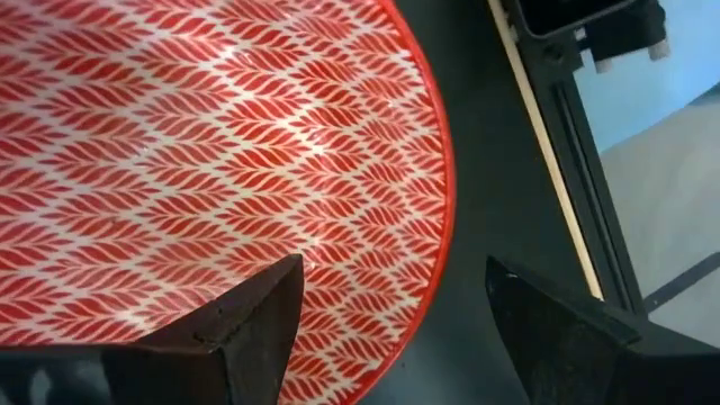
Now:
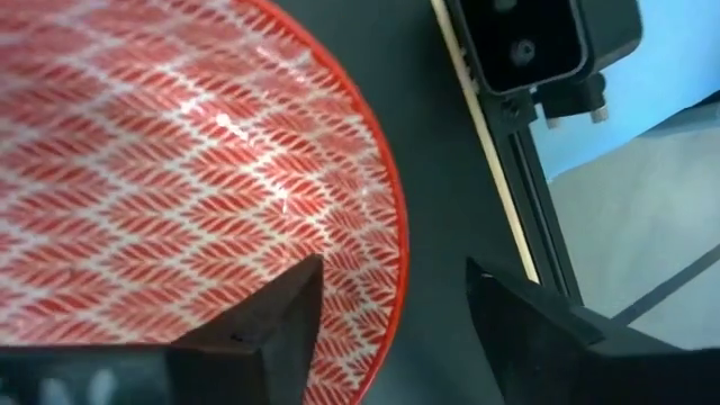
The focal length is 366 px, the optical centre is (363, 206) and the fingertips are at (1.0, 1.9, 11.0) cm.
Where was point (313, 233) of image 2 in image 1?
[349, 190]
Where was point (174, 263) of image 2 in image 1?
[211, 217]
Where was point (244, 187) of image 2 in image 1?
[280, 141]
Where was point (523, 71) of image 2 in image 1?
[567, 7]
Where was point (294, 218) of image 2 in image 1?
[330, 175]
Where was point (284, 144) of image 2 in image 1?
[321, 96]
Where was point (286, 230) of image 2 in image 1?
[321, 187]
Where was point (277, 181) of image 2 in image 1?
[313, 136]
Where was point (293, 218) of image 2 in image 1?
[329, 175]
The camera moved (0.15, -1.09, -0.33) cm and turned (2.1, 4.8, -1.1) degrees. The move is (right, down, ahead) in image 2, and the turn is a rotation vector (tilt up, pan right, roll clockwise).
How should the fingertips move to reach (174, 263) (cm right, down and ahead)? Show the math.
Same point in image 1: (211, 217)
Lens distortion: small
Without the rotation = (211, 217) rotated by (-2.1, -4.8, 1.1) degrees = (173, 228)
Shift in y = 228 − 263 = -35 px
Pixels from centre = 228 − 206 = 22 px
Depth = (focal length × move down − pixels from centre × move ahead) / shift = (366 × (-1.09) − 22 × (-0.33)) / (-35) = (-398.94 − (-7.26)) / (-35) = -391.68 / (-35) = 11.2 cm
Right of the camera = (x − centre x) × depth / focal length = (174 − 363) × 11.2 / 366 = -5.8 cm
Down from the camera = (y − centre y) × depth / focal length = (263 − 206) × 11.2 / 366 = 1.7 cm
From the fingertips = (right, down, depth) − fingertips = (-5.8, 1.7, 11.2) − (1.0, 1.9, 11.0) = (-6.8, -0.2, 0.2) cm
If I closed now, would that point be between the fingertips? no
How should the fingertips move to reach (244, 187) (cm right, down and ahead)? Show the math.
Same point in image 1: (280, 141)
Lens distortion: small
Without the rotation = (280, 141) rotated by (-2.1, -4.8, 1.1) degrees = (249, 152)
Shift in y = 152 − 187 = -35 px
Pixels from centre = 152 − 206 = -54 px
Depth = (focal length × move down − pixels from centre × move ahead) / shift = (366 × (-1.09) − (-54) × (-0.33)) / (-35) = (-398.94 − 17.82) / (-35) = -416.76 / (-35) = 11.9 cm
Right of the camera = (x − centre x) × depth / focal length = (244 − 363) × 11.9 / 366 = -3.9 cm
Down from the camera = (y − centre y) × depth / focal length = (187 − 206) × 11.9 / 366 = -0.6 cm
From the fingertips = (right, down, depth) − fingertips = (-3.9, -0.6, 11.9) − (1.0, 1.9, 11.0) = (-4.9, -2.5, 0.9) cm
If I closed now, would that point be between the fingertips? no
